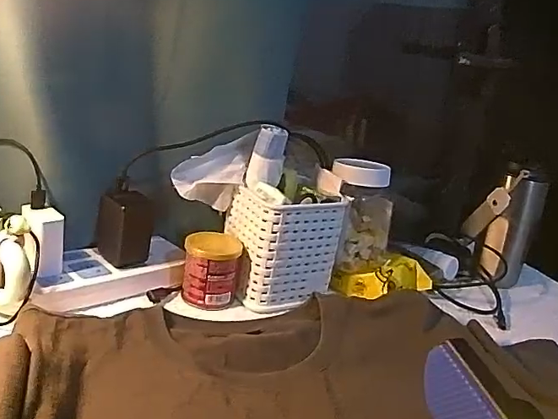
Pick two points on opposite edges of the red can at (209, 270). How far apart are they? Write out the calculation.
Physical size: about 5.3 cm
Opposite edges: (184, 268), (239, 273)
Apparent size = sqrt((239 - 184)^2 + (273 - 268)^2) = 55 px
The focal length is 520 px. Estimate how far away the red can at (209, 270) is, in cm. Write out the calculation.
Distance from the camera = focal length * physical size / apparent size = 520 * 5.3 / 55 = 50.1 cm
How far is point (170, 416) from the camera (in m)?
0.34
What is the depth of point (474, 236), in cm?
61.7
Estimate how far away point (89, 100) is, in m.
0.46
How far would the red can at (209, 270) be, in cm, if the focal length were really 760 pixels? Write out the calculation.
Distance from the camera = focal length * physical size / apparent size = 760 * 5.3 / 55 = 73.2 cm
